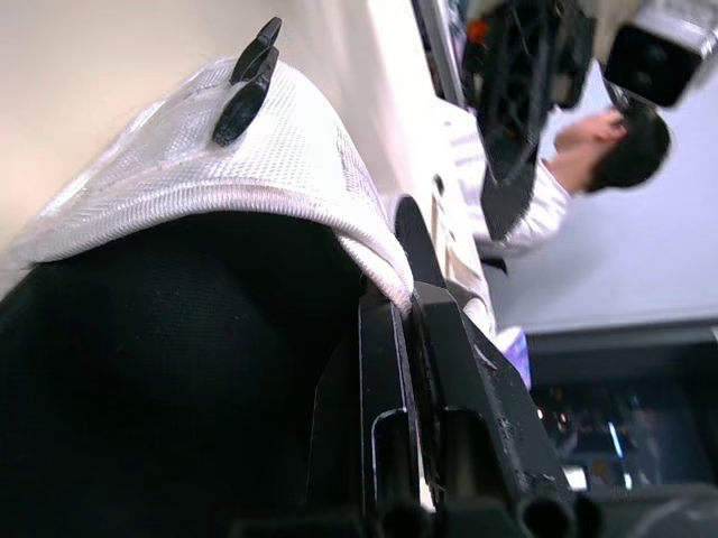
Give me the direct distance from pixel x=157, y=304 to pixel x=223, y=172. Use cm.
Roughly 3.4 centimetres.
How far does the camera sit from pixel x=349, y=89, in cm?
Roughly 29.7 centimetres.
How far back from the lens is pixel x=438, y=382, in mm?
Roughly 63 millimetres.
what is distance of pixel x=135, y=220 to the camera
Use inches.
Roughly 2.8 inches.
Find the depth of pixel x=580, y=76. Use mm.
Roughly 203 millimetres.
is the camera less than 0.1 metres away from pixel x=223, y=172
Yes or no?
Yes.
